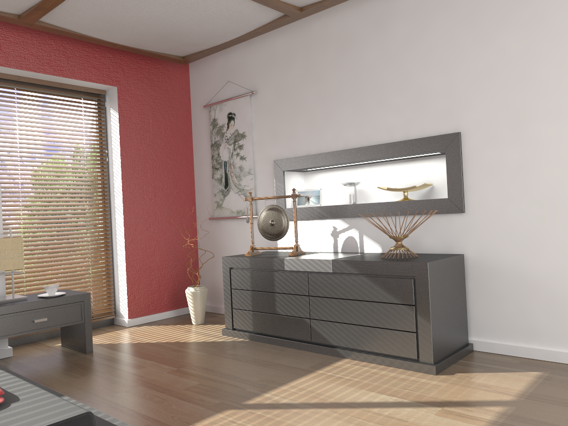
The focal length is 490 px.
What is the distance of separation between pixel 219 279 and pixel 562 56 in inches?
129

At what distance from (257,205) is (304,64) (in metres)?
1.26

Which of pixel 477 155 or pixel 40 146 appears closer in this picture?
pixel 477 155

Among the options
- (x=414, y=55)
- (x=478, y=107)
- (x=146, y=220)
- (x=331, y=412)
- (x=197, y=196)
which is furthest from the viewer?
(x=197, y=196)

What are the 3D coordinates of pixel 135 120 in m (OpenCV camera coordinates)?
(-1.34, -0.83, 4.43)

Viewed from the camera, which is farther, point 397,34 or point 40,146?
point 40,146

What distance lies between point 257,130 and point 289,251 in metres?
1.10

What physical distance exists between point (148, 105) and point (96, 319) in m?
1.97

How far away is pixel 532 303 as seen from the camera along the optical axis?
2852mm

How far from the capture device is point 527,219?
2.86 m

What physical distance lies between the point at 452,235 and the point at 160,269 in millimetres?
2663

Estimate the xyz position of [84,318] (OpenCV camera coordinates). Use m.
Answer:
(-1.40, 0.74, 3.45)

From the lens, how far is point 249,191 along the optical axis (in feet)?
14.3

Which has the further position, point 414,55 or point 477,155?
point 414,55

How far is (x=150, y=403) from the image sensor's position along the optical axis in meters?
2.45

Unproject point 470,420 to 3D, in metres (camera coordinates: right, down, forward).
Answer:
(0.78, 0.87, 2.07)

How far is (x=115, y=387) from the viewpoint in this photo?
8.90 ft

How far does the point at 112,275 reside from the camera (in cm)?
438

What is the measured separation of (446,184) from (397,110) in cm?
62

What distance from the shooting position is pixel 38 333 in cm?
394

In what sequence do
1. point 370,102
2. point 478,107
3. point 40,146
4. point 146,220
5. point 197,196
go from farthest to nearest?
point 197,196
point 146,220
point 40,146
point 370,102
point 478,107

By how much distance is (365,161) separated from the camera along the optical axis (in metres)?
3.61

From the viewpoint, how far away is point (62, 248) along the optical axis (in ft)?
13.3
